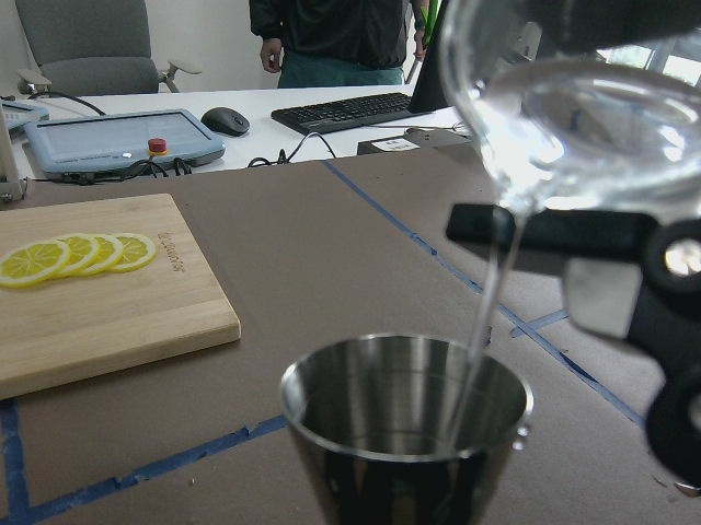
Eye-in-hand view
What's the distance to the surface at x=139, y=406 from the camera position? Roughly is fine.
Around 13 inches.
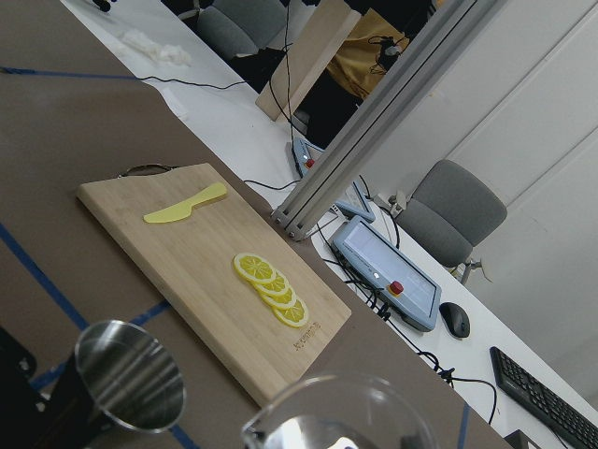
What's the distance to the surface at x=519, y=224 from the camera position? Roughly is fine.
Around 93 inches.
